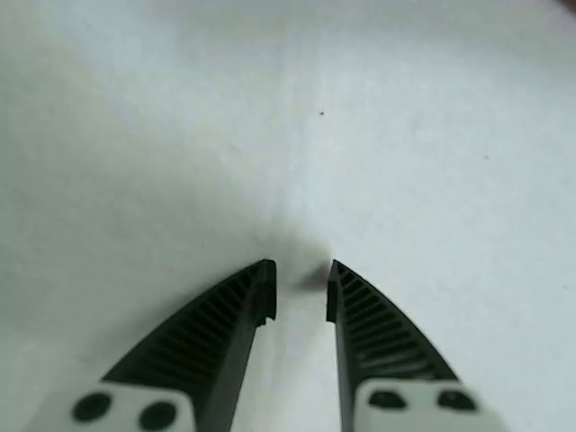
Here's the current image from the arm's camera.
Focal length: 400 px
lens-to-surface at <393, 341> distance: 9.3 cm
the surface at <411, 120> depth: 12.1 cm
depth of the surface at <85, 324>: 11.0 cm
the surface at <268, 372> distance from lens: 12.5 cm
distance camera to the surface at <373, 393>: 7.7 cm
